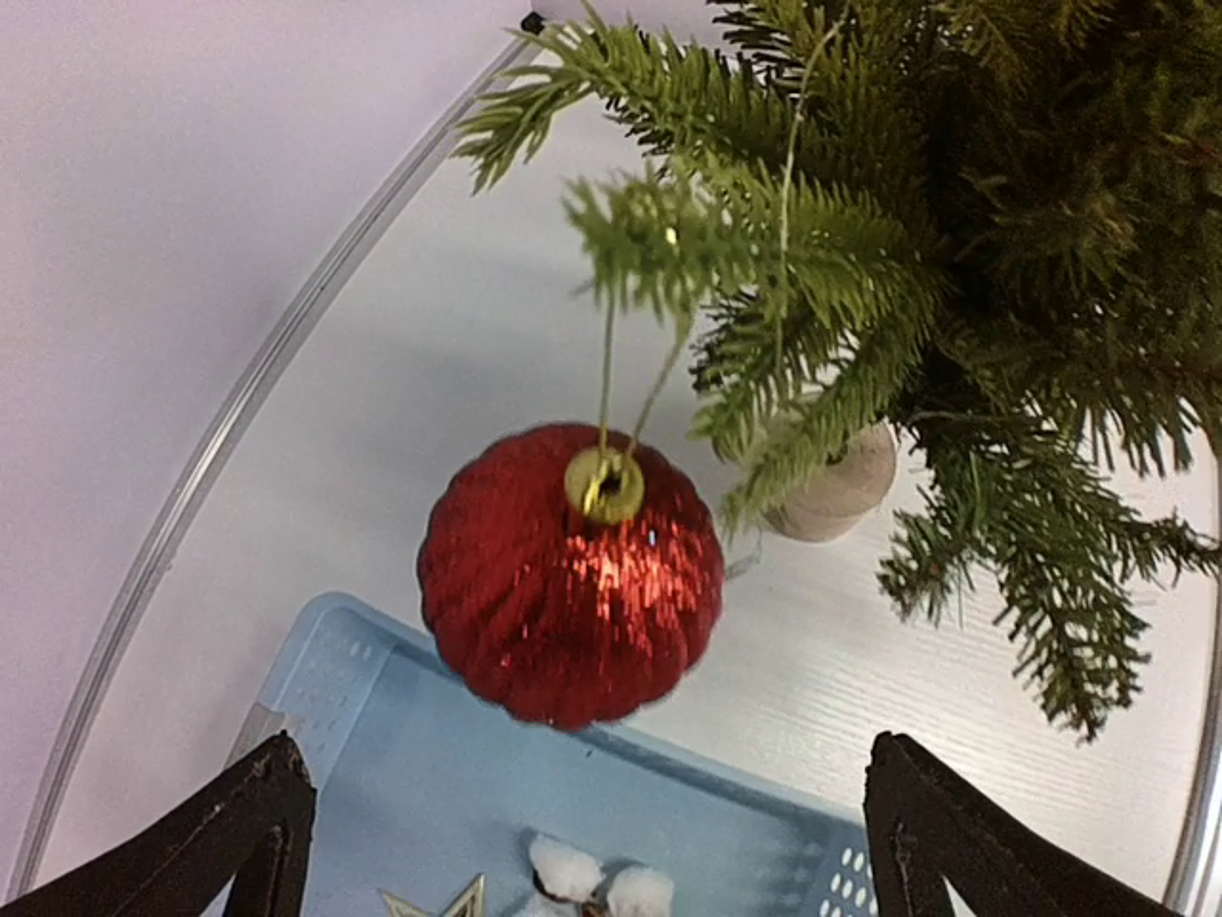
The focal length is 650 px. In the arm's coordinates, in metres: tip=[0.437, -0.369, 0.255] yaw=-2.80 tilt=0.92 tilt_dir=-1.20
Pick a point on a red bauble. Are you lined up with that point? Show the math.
Red bauble: at (569, 619)
Going straight down, the gripper lands at: (612, 765)
Error right in the picture ≈ -0.003 m
Error up in the picture ≈ 0.025 m
Picture right, in the arm's axes = (cos(yaw), sin(yaw)) = (cos(-2.80), sin(-2.80)) = (-0.942, -0.335)
Picture up, in the arm's axes = (-sin(yaw), cos(yaw)) = (0.335, -0.942)
Move = error right * picture right + error up * picture up = -0.003 * (-0.942, -0.335) + 0.025 * (0.335, -0.942) = (0.011, -0.023) m
Goal = tip + move = (0.437, -0.369) + (0.011, -0.023) = (0.448, -0.392) m
Length of the move = sqrt(0.011^2 + (-0.023)^2) = 0.025 m
Lined up (within 0.02 m)? 0.025 >= 0.02, so no
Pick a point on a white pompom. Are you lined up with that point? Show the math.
White pompom: at (642, 893)
Going straight down, the gripper lands at: (612, 765)
Error right in the picture ≈ 0.015 m
Error up in the picture ≈ -0.067 m
Picture right, in the arm's axes = (cos(yaw), sin(yaw)) = (cos(-2.80), sin(-2.80)) = (-0.942, -0.335)
Picture up, in the arm's axes = (-sin(yaw), cos(yaw)) = (0.335, -0.942)
Move = error right * picture right + error up * picture up = 0.015 * (-0.942, -0.335) + (-0.067) * (0.335, -0.942) = (-0.037, 0.058) m
Goal = tip + move = (0.437, -0.369) + (-0.037, 0.058) = (0.400, -0.311) m
Length of the move = sqrt((-0.037)^2 + 0.058^2) = 0.069 m
Lined up (within 0.02 m)? 0.069 >= 0.02, so no
